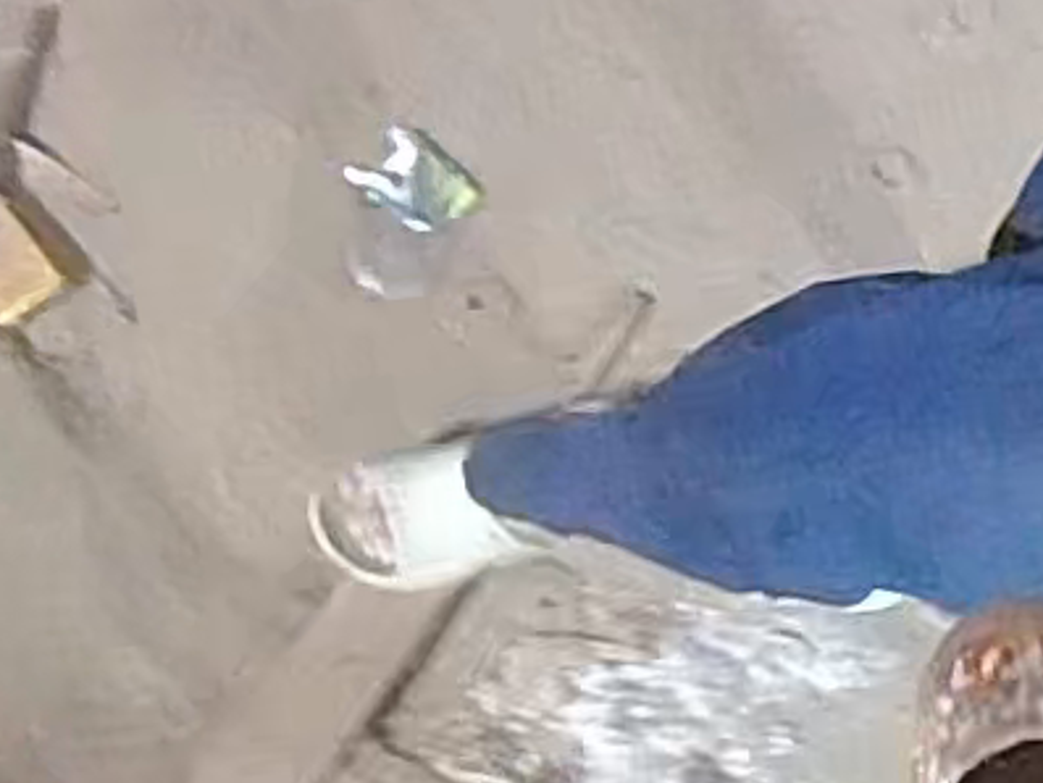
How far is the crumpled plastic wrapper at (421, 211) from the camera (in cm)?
118.0
